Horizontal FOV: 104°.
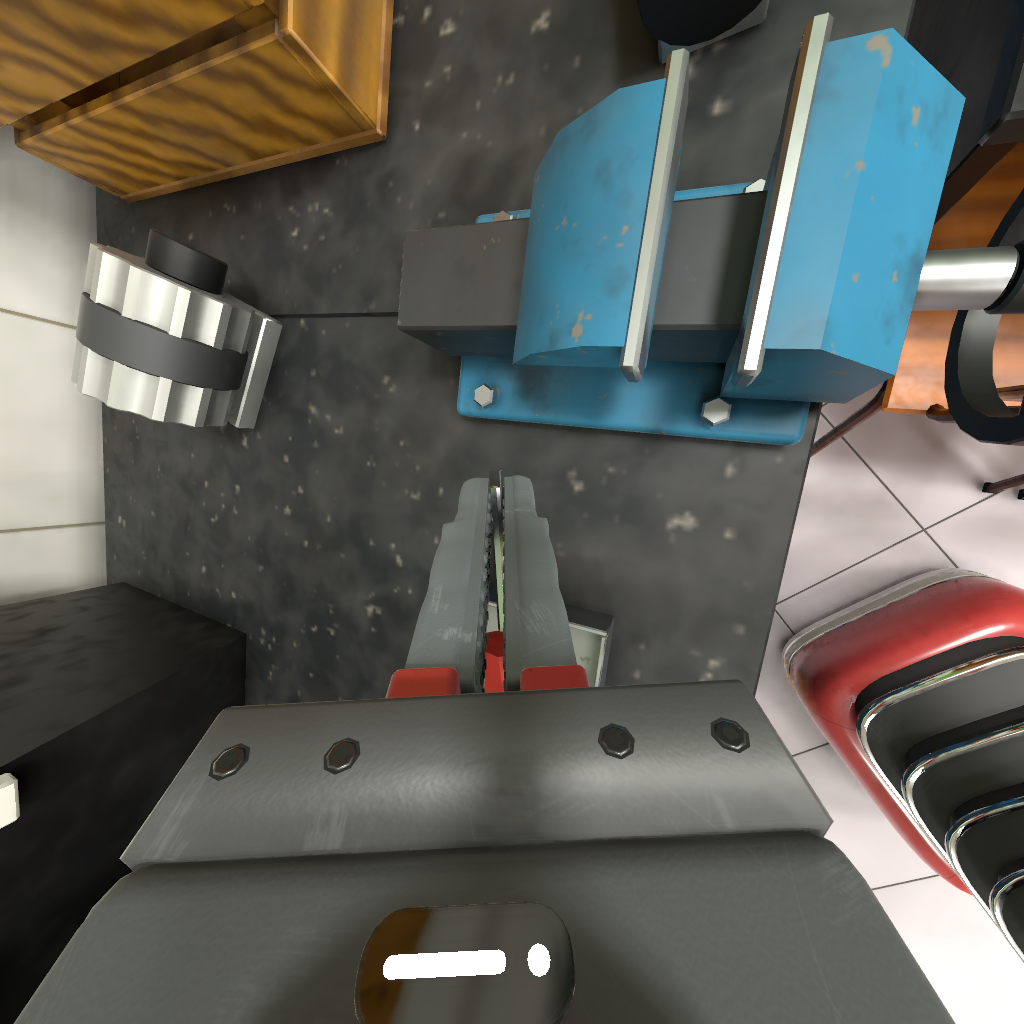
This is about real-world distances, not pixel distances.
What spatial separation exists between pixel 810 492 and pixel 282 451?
1.11 meters

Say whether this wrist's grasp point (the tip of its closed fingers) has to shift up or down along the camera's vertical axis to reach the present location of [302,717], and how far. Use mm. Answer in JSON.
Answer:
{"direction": "down", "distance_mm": 38}

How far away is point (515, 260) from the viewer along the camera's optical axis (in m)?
0.23

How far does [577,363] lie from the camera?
0.21m

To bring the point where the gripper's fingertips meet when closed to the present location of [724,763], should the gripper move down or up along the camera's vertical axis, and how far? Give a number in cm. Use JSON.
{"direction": "down", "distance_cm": 3.9}

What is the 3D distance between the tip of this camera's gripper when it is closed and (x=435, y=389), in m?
0.22

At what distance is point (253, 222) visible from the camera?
417 millimetres

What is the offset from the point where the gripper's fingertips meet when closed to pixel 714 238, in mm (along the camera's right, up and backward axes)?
(101, 122, -19)

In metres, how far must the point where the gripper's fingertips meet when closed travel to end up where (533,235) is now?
0.15

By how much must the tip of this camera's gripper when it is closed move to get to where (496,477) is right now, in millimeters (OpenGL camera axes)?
(0, 6, 14)

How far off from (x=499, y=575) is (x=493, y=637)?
2.7cm

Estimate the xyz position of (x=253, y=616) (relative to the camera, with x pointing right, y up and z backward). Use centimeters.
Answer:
(-30.9, -12.5, -47.5)

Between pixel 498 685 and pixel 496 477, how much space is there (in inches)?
3.27

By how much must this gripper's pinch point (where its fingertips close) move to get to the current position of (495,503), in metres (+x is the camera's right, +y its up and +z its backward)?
(-0.001, -0.004, 0.014)

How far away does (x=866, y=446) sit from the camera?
91.6cm

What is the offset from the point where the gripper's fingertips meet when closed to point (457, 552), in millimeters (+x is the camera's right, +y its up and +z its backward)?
(-10, -19, 54)

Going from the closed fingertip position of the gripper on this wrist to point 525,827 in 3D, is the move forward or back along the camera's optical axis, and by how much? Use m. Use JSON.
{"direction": "back", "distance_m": 0.123}

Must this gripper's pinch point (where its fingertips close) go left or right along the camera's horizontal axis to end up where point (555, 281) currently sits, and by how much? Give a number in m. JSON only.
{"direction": "right", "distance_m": 0.026}

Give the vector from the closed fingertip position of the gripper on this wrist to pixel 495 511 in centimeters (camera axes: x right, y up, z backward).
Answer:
(-0.1, -0.7, 1.3)

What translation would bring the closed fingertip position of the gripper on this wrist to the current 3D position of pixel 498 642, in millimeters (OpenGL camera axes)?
(0, -60, 8)
